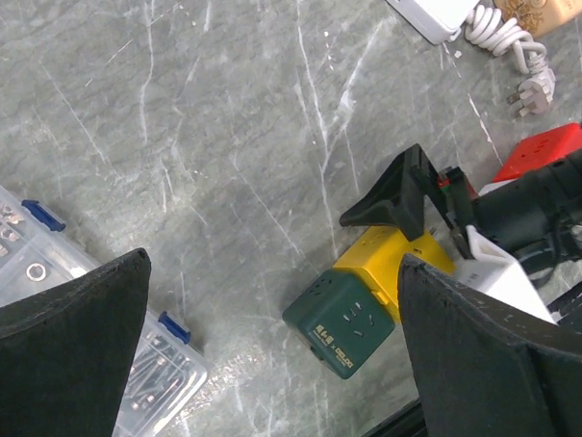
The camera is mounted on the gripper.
1. Left of the end effector or right of it, where's the dark green cube adapter at pixel [338, 317]?
That's right.
2. Left or right of the claw is the white power strip at pixel [434, 1]?
From what I can see, right.
3. How far must I push the gripper forward so the fingertips line up with the dark green cube adapter at pixel [338, 317]? A rough figure will do.
5 cm.
4. How far off are the gripper fingertips from the yellow cube adapter at pixel [371, 257]? A rough figure will do.
16 cm, roughly.
